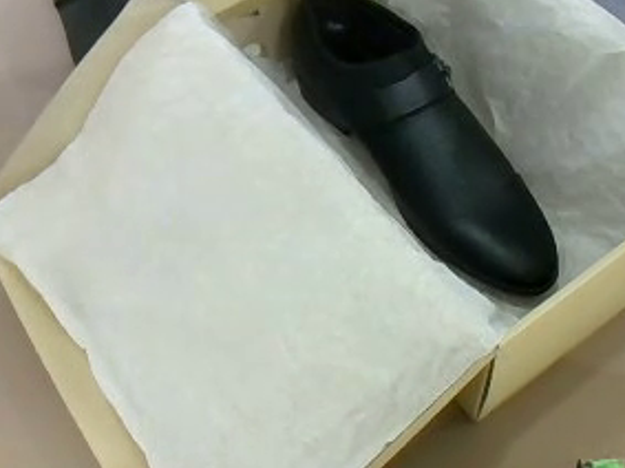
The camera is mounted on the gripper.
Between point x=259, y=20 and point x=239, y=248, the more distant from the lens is point x=259, y=20.
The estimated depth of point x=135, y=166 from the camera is 53 cm.
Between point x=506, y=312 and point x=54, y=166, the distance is 34 cm.
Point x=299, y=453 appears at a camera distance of 42 cm.
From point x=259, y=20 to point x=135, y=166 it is 15 cm.
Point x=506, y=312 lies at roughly 52 cm from the camera.
